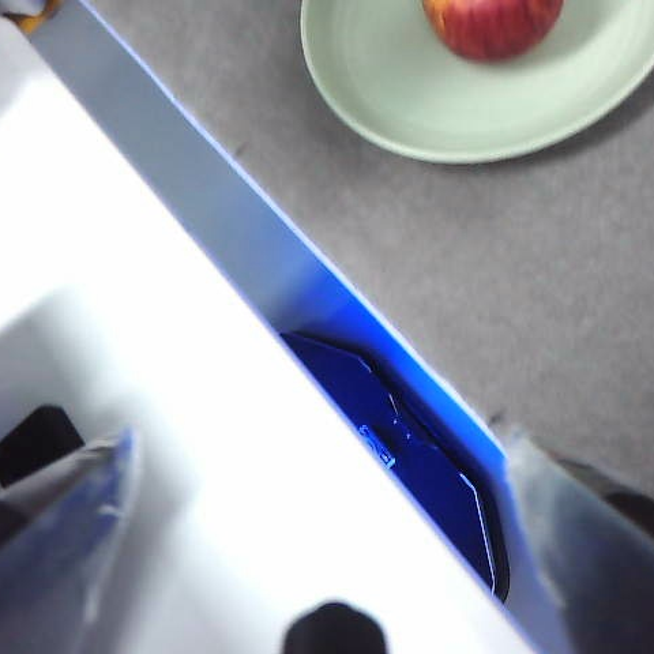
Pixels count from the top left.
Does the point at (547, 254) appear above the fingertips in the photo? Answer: Yes
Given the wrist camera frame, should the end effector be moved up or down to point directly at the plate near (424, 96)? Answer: Up
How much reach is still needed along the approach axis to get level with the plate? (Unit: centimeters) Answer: 25.8 centimeters
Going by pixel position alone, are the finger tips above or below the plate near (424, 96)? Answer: Below
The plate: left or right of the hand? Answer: Right
